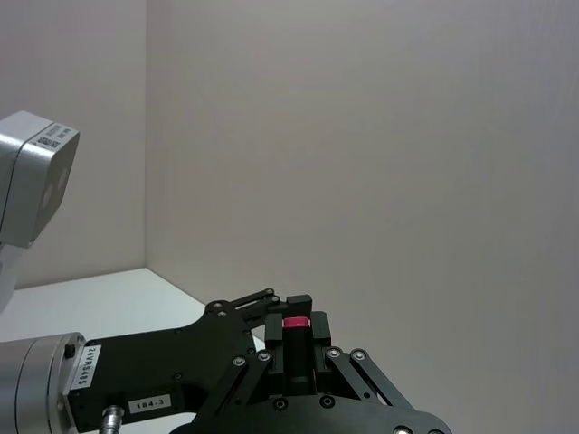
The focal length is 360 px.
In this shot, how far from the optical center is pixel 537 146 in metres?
0.288

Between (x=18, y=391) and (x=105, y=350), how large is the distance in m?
0.042

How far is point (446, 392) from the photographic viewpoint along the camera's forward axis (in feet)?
1.180

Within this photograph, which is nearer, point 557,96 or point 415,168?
point 557,96

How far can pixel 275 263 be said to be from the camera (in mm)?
523

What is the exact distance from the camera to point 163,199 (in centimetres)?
74.6

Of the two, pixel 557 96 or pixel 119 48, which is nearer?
pixel 557 96

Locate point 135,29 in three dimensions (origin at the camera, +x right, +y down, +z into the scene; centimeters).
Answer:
(-30.4, -37.5, 70.3)

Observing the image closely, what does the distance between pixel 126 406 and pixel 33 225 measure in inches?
4.23

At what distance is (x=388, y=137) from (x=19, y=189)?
1.102ft

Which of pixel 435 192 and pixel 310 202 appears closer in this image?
pixel 435 192

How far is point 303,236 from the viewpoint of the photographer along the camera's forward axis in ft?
1.580

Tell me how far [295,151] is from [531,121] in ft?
0.877

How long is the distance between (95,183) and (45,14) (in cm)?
29.8

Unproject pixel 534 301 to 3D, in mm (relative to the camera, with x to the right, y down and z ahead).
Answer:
(209, 72, 300)

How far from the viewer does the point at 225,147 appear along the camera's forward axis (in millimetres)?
584

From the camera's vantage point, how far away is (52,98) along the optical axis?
0.631m

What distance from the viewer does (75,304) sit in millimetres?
632

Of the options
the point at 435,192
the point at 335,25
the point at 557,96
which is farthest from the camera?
the point at 335,25

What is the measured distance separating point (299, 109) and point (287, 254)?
7.80 inches

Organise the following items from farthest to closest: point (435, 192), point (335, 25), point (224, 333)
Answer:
point (335, 25) → point (435, 192) → point (224, 333)

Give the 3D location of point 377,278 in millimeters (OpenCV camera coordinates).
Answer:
(102, 69, 406)

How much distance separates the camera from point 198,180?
64.9cm
